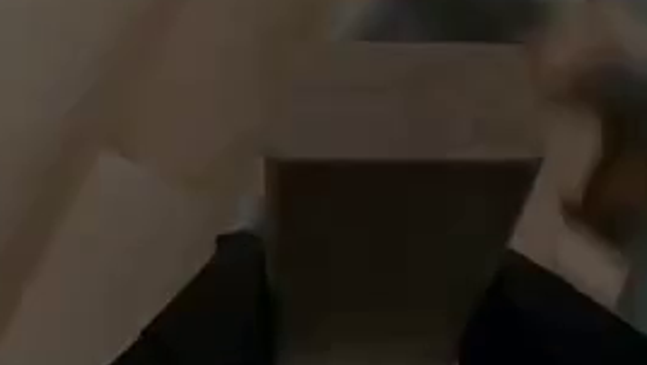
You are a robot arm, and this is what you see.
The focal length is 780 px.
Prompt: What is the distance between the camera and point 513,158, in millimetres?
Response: 69 mm

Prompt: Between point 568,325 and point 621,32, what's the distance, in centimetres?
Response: 18.0 cm

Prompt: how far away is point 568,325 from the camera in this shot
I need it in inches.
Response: 3.0 in

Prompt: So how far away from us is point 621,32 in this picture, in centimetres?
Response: 23.4 cm

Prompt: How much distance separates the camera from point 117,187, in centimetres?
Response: 25.7 cm

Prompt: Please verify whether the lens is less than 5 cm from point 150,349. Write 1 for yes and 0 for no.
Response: 0

